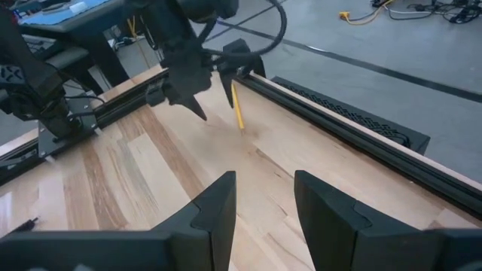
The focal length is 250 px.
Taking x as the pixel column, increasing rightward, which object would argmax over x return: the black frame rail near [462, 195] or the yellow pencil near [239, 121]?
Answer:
the black frame rail
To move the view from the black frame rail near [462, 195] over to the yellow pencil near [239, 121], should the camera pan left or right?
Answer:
left
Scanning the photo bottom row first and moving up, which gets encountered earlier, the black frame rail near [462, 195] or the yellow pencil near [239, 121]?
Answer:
the black frame rail
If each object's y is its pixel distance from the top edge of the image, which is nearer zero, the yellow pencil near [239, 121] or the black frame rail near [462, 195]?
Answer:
the yellow pencil
